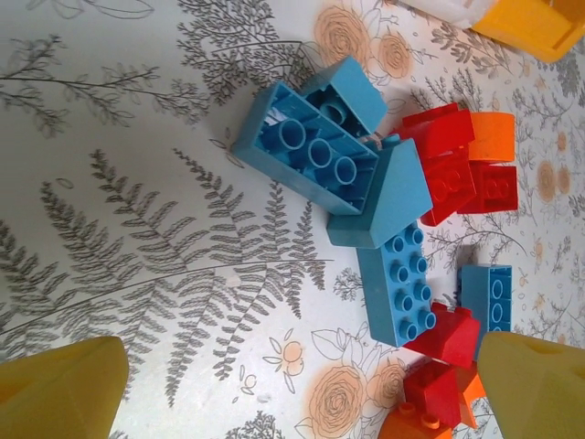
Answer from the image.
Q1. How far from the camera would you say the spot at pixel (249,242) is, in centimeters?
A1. About 16.2 centimeters

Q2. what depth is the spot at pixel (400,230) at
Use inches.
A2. About 7.4 inches

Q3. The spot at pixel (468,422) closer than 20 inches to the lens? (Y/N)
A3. Y

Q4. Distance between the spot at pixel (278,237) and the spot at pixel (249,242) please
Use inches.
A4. About 0.6 inches

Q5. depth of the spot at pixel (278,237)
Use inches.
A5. About 6.7 inches

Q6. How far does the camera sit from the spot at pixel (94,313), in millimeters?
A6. About 127 millimeters

